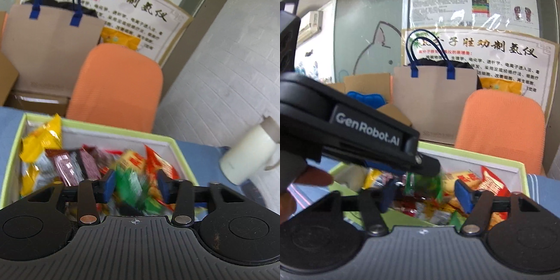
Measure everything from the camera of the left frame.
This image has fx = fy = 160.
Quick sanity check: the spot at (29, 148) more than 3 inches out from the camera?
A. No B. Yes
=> B
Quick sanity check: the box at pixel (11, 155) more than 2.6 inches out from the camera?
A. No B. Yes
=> B
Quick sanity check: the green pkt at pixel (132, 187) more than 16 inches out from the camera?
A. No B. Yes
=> A
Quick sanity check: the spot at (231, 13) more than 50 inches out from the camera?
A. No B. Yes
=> A
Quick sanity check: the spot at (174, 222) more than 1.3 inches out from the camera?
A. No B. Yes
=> B
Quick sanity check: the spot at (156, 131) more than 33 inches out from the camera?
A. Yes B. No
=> A
